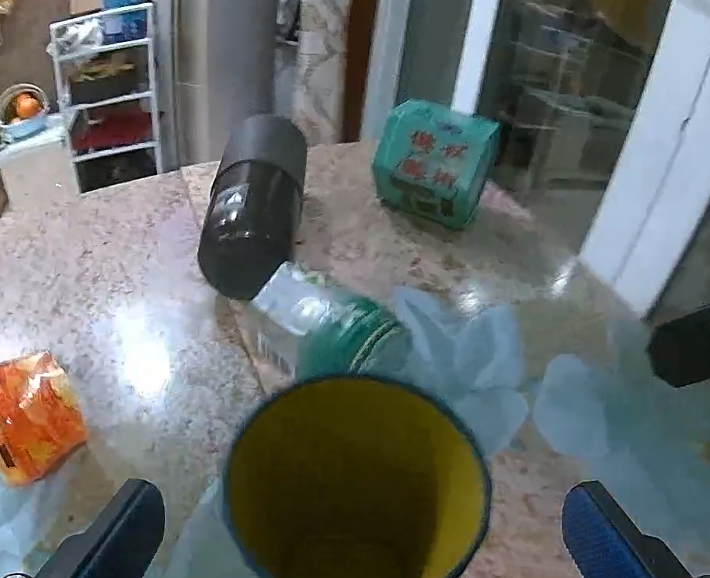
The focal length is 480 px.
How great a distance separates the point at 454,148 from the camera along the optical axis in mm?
388

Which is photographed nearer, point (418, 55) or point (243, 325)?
point (243, 325)

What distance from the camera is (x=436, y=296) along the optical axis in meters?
0.36

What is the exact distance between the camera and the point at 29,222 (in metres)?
0.41

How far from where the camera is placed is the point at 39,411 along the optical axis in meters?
0.19

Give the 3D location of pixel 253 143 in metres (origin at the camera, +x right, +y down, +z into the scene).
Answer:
(-0.083, -0.120, 0.374)

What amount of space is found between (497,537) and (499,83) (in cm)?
106.8

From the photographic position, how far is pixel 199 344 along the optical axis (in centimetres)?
30.4

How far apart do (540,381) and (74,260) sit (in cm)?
38.5

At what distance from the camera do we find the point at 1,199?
1510 mm

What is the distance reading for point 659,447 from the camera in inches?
10.64

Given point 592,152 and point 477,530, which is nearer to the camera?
point 477,530

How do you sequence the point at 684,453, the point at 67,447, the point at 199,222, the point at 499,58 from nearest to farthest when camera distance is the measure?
the point at 67,447, the point at 684,453, the point at 199,222, the point at 499,58

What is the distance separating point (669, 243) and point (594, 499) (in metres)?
0.70

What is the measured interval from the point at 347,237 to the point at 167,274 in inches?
6.12

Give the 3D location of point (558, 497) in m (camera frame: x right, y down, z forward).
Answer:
(0.119, 0.119, 0.240)

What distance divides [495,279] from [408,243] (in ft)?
0.27

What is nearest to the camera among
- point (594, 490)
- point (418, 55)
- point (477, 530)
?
point (594, 490)

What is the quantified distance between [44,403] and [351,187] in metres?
0.36

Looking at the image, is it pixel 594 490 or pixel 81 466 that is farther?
pixel 81 466

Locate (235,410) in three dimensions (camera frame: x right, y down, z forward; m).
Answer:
(-0.071, 0.070, 0.269)

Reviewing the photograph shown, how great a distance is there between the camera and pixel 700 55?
1.617 feet

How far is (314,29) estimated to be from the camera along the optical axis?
4.331ft
